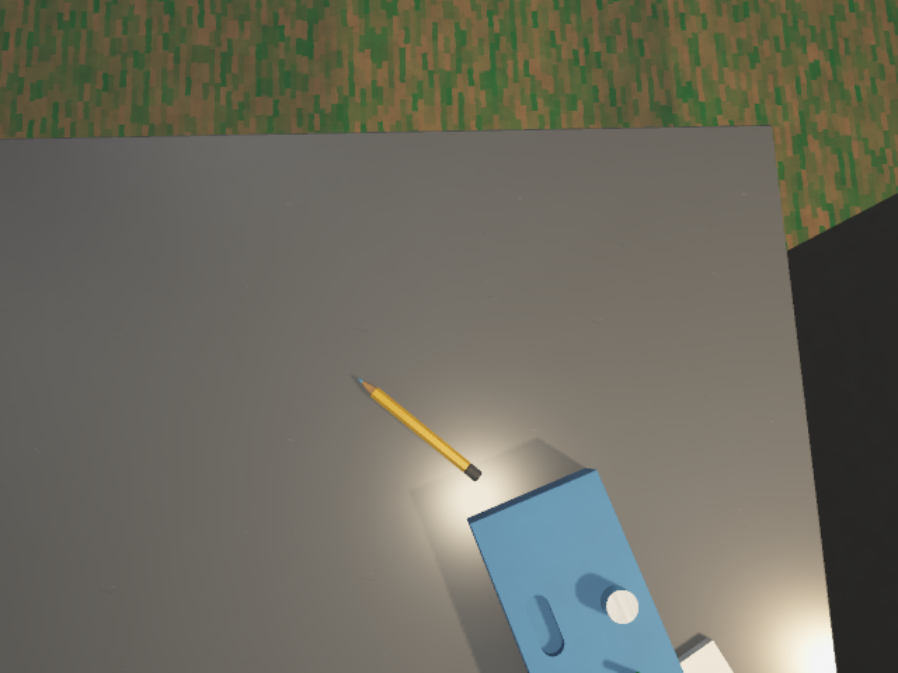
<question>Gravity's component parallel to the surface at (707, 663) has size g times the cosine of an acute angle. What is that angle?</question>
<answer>90°.</answer>
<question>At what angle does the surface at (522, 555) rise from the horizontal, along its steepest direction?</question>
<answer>0°.</answer>
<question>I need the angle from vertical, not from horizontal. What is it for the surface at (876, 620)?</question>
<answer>0°.</answer>
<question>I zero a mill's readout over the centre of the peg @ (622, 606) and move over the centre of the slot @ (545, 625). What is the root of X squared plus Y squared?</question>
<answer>59 mm.</answer>
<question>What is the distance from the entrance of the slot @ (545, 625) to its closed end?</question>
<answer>9 mm.</answer>
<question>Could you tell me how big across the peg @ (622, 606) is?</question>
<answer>25 mm.</answer>
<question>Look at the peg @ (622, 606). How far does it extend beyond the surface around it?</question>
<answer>17 mm.</answer>
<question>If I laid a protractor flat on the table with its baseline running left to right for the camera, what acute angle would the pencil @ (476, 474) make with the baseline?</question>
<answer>39°.</answer>
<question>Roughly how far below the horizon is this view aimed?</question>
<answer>81°.</answer>
